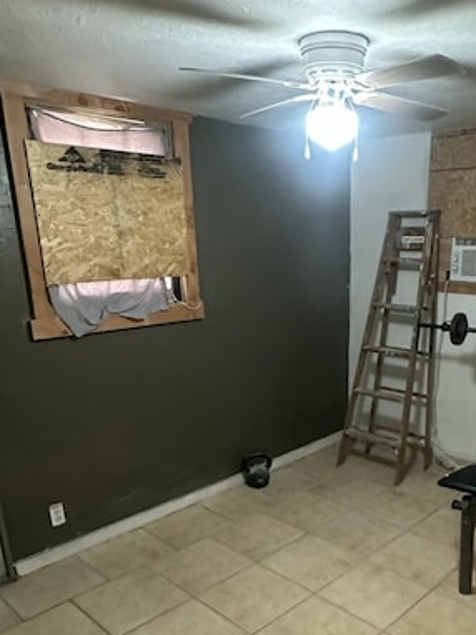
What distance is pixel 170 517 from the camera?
3.39m

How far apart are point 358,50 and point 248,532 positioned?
2.42m

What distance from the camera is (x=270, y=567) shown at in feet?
9.03

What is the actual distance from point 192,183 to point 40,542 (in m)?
2.12

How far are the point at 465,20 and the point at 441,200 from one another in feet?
6.82

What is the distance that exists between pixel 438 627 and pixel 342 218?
2.99m

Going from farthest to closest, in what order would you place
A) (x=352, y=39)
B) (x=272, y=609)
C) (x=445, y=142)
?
1. (x=445, y=142)
2. (x=272, y=609)
3. (x=352, y=39)

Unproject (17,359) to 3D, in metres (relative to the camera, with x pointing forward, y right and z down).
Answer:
(2.90, -1.03, 0.24)

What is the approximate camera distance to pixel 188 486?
11.6ft

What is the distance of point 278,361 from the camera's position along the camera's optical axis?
3.98m

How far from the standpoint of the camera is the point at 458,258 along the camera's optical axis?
12.4 feet

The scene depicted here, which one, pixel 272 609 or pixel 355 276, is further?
pixel 355 276

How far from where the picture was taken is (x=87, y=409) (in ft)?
10.2

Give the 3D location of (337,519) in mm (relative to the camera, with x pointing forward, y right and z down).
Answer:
(3218, 605, 1245)

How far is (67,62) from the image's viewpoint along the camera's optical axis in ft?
8.17

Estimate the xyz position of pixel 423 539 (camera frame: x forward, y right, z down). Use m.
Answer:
(2.90, 1.05, 1.27)

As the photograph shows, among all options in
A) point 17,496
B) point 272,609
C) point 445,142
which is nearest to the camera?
point 272,609

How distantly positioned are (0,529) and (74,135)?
1947 millimetres

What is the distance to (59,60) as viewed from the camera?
2.47 meters

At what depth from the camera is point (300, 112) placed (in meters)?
3.30

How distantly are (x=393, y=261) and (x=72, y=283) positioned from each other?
2.20 m

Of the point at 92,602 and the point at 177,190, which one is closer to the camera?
the point at 92,602

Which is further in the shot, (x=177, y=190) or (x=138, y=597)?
(x=177, y=190)
